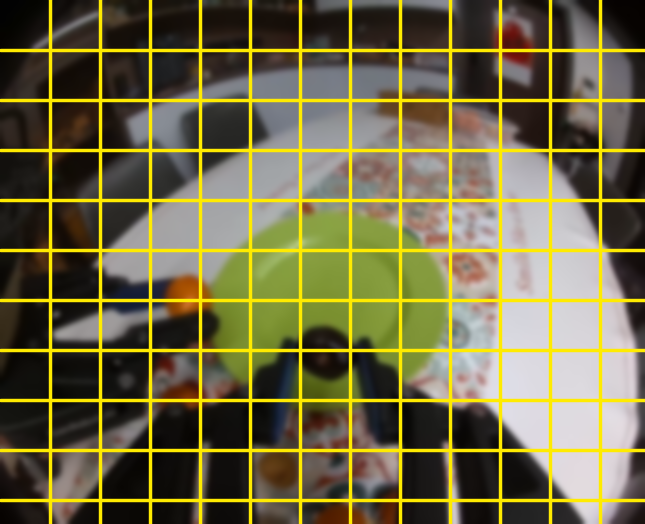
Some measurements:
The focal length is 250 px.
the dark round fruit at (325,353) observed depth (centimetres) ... 11.2
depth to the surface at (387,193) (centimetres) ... 36.3
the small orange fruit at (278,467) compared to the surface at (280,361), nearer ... surface at (280,361)
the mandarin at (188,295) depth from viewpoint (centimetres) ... 13.0
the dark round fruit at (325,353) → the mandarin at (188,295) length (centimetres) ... 8.6
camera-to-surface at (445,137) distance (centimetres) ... 58.6
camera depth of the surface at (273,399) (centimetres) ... 7.8
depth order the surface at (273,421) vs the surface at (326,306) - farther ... surface at (326,306)
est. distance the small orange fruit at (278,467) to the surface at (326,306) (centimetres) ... 14.4
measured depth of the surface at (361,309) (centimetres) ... 22.0
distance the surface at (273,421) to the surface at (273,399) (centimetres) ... 0.9
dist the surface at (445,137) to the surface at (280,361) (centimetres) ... 75.7
